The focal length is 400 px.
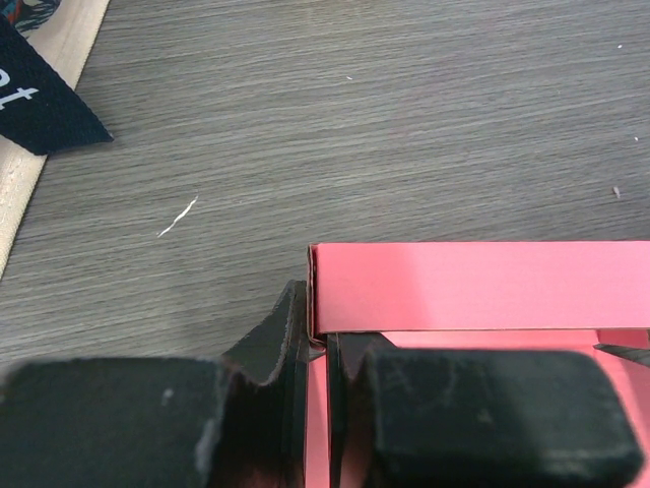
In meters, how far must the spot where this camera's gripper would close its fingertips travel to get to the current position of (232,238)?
0.06

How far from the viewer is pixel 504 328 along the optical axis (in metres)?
0.09

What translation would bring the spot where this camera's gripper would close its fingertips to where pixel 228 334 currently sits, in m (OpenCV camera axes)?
(-0.039, 0.020, 0.024)

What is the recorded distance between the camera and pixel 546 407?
3.2 cm

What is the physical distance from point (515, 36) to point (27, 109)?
241mm

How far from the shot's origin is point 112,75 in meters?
0.20

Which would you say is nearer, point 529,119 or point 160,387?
point 160,387

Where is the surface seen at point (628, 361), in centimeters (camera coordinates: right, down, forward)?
(13.1, 5.0, 17.1)

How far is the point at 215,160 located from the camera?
0.638ft

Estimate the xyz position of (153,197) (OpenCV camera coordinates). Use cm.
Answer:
(-8.2, -2.3, 18.8)

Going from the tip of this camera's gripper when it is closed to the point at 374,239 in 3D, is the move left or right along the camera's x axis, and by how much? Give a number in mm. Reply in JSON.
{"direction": "right", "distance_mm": 26}

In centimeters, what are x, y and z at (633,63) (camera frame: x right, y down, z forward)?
(17.0, -10.1, 21.8)

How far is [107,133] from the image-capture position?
0.18m

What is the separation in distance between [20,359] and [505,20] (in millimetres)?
295

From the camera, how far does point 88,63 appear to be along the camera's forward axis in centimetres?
20.6

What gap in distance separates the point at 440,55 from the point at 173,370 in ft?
0.75

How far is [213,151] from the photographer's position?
0.641ft

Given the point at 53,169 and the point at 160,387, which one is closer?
the point at 160,387

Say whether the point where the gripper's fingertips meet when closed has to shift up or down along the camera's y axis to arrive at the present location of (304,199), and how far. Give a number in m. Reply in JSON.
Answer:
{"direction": "up", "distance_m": 0.040}

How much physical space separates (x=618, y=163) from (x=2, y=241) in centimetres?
29.8

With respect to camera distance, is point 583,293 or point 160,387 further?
point 583,293

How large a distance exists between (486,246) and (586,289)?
25 mm

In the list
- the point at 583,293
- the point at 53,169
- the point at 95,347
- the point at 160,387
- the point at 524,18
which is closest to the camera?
the point at 160,387

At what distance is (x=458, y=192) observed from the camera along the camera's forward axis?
19.4cm

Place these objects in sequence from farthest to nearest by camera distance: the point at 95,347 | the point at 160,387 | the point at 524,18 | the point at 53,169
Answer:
1. the point at 524,18
2. the point at 53,169
3. the point at 95,347
4. the point at 160,387

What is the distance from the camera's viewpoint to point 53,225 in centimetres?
18.3

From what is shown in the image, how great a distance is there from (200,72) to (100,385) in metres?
0.21
